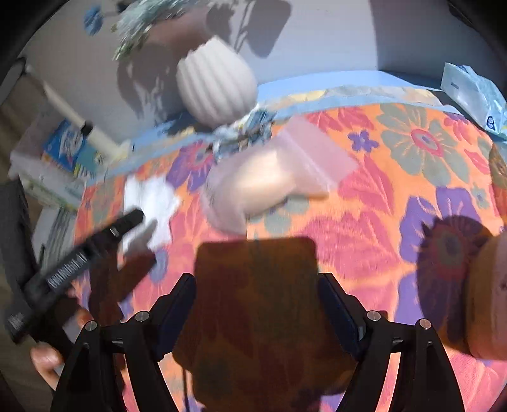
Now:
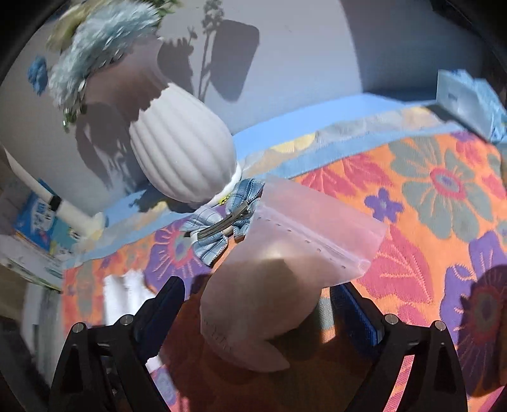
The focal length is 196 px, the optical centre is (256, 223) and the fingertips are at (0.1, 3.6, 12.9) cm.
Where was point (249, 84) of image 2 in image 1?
[278, 46]
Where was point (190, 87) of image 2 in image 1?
[228, 41]
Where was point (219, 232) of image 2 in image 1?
[236, 143]
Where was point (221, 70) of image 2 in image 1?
[256, 32]
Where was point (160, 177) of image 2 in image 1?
[196, 101]
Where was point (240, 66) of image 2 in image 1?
[272, 32]
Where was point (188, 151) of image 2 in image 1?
[221, 85]
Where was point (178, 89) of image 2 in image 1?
[220, 40]
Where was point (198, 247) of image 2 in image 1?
[218, 154]
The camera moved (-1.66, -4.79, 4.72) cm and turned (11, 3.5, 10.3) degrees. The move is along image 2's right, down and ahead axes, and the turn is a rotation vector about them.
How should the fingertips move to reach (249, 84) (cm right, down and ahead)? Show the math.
In image 1: (278, 46)
Lens distortion: too large to triangulate
Depth ≈ 21.5 cm
Right of the camera ≈ -0.9 cm
Down from the camera ≈ -18.7 cm
From the fingertips = (right, down, depth) - fingertips = (-0.9, -18.7, 21.5) - (0.1, 3.6, 12.9) = (-1.0, -22.3, 8.6) cm
Would the fingertips close on that exact spot? no
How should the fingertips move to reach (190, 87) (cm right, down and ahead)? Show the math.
In image 1: (228, 41)
Lens distortion: too large to triangulate
Depth ≈ 20.6 cm
Right of the camera ≈ -8.8 cm
Down from the camera ≈ -18.3 cm
From the fingertips = (right, down, depth) - fingertips = (-8.8, -18.3, 20.6) - (0.1, 3.6, 12.9) = (-8.9, -21.9, 7.7) cm
Would the fingertips close on that exact spot? no
